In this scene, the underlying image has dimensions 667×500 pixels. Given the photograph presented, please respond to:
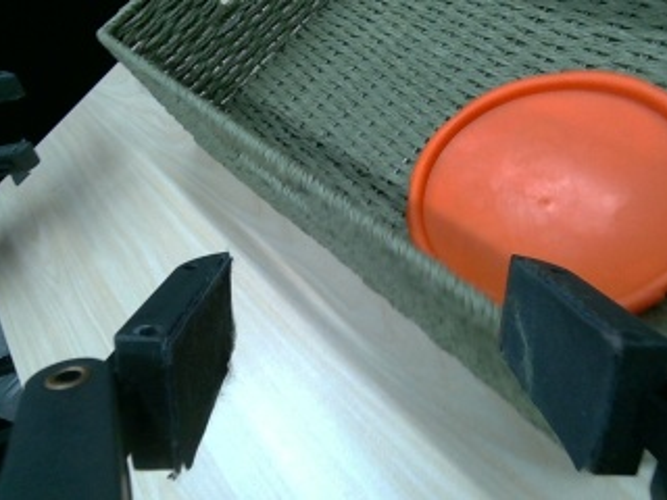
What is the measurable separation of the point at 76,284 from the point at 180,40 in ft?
0.752

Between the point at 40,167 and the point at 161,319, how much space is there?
55.3 cm

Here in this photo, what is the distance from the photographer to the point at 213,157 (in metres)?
0.386

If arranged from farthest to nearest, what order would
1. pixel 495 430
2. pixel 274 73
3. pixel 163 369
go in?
1. pixel 274 73
2. pixel 495 430
3. pixel 163 369

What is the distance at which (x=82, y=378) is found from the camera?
0.065m

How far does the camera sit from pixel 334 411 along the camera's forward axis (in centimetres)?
25.7

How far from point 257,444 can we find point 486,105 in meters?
0.245

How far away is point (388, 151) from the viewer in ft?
1.044

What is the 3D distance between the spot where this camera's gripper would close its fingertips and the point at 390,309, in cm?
16.2

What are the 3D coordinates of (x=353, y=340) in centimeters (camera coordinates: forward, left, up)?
(27.1, -1.2, -5.4)

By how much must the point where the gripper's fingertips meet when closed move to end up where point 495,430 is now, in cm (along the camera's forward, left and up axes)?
(10.9, -7.3, -8.1)

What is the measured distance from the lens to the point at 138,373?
0.220 ft

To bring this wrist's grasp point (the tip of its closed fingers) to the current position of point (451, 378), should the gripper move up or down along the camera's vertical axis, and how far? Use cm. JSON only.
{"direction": "down", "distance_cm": 6.1}

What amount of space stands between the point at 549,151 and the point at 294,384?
198 mm

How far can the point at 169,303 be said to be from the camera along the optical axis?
77 millimetres

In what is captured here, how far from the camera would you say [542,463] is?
209 millimetres

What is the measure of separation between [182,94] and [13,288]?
32.6 cm

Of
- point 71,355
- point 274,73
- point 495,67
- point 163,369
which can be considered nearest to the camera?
point 163,369

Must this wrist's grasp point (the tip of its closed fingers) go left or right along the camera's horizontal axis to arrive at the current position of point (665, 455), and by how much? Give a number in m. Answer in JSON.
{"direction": "right", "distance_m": 0.040}

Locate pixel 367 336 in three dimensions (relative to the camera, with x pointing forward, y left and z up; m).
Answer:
(0.269, -0.020, -0.051)

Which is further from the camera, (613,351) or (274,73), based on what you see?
(274,73)

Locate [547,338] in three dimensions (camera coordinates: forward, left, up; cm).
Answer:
(8.4, -3.9, -1.6)

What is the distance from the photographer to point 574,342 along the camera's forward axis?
0.250ft

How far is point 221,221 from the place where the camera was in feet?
1.171

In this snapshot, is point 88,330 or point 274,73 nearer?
point 88,330
